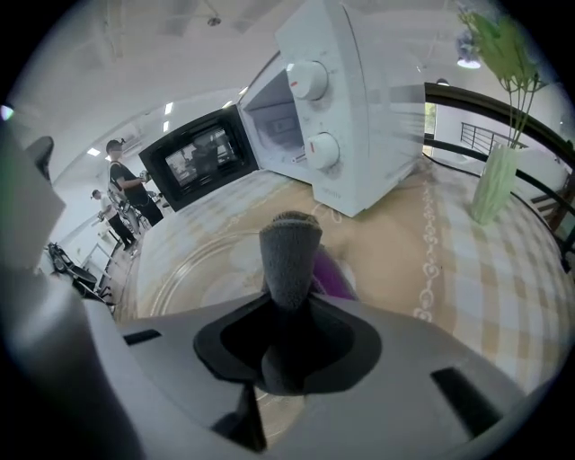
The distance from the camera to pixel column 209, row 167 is 0.404 m.
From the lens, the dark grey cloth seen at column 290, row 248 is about 0.072 m away.
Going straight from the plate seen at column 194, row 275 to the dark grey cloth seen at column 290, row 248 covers 0.190 m.
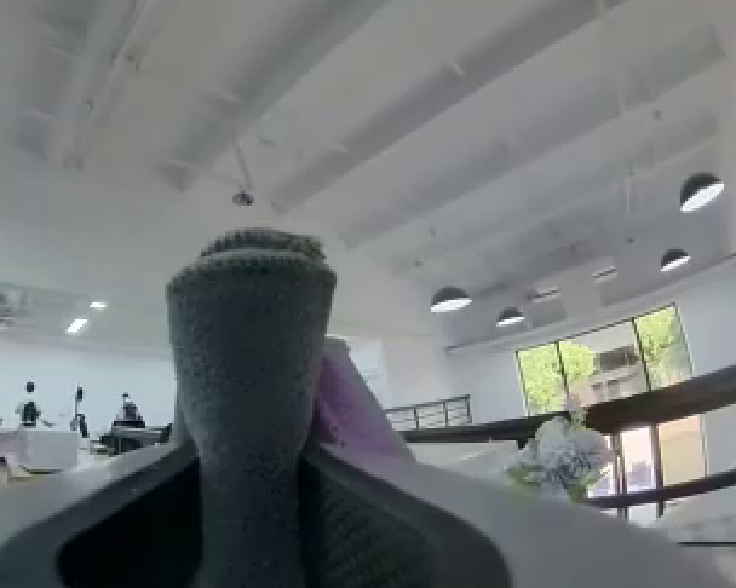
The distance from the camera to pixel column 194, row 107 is 2.732 m.
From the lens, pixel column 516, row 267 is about 7.151 m away.
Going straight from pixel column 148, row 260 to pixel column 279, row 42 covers 2.512 m.
